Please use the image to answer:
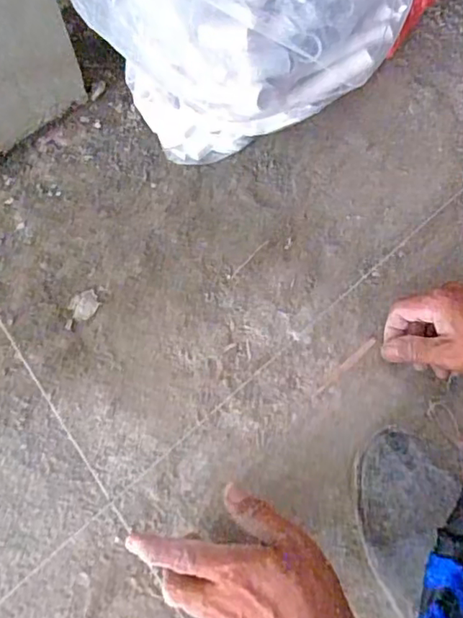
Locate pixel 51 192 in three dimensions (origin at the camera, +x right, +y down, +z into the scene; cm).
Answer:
(-19.6, -12.9, 61.0)

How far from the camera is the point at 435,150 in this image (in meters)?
0.645

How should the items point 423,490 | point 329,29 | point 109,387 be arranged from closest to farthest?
point 329,29
point 423,490
point 109,387

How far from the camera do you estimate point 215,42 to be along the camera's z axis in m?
0.430

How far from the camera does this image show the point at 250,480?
0.560 m

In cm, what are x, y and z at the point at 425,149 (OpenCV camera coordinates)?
(23.3, -19.1, 64.5)

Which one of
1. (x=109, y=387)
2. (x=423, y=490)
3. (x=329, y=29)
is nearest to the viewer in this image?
(x=329, y=29)

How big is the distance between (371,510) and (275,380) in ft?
0.442

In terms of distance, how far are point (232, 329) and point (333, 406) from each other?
0.394ft

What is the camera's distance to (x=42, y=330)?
0.573 metres

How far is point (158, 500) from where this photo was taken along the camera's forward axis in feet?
1.798

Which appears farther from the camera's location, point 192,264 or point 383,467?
point 192,264

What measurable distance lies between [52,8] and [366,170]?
0.377 m

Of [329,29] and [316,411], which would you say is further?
[316,411]

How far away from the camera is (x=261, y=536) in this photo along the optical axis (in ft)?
1.589

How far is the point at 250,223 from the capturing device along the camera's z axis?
1.992ft

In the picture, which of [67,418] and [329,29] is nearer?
[329,29]

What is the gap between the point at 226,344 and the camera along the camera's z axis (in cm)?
57.8

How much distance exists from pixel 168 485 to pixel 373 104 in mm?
473

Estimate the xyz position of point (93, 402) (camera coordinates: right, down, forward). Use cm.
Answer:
(-12.7, 8.1, 56.2)

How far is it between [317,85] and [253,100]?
0.066m

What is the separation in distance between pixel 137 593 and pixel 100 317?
23.4 centimetres

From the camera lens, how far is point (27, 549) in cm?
53.4
